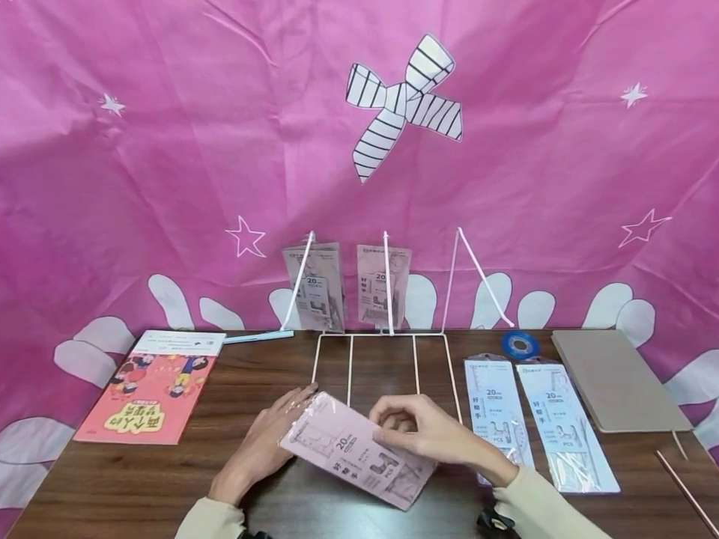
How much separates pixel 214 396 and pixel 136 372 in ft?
0.539

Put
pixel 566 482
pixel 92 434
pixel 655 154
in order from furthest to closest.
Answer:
pixel 92 434 → pixel 566 482 → pixel 655 154

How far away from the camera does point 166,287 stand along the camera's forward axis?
0.643 meters

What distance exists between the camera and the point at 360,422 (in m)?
0.440

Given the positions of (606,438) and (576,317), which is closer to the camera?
(606,438)

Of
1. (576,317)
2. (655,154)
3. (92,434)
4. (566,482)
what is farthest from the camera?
(576,317)

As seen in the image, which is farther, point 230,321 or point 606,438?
point 230,321

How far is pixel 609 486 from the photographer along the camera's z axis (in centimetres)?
47.1

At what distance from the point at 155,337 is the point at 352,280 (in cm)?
41.8

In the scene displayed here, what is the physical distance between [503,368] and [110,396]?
0.686m

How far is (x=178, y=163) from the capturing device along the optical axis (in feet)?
1.500

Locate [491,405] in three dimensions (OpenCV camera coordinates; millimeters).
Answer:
(221, 254, 570)

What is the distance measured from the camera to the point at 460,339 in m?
0.688

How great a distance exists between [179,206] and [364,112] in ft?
1.019

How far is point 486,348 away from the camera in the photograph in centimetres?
66.1

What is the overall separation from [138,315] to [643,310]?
933 mm

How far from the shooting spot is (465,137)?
0.422 meters

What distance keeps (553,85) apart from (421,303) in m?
0.429

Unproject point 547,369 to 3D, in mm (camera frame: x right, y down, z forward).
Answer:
(344, 203, 621)

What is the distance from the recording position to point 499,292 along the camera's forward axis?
64.0 cm

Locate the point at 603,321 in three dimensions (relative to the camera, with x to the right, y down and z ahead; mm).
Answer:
(488, 116, 675)

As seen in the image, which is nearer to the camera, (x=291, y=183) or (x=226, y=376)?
(x=291, y=183)

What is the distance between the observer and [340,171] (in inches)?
16.75
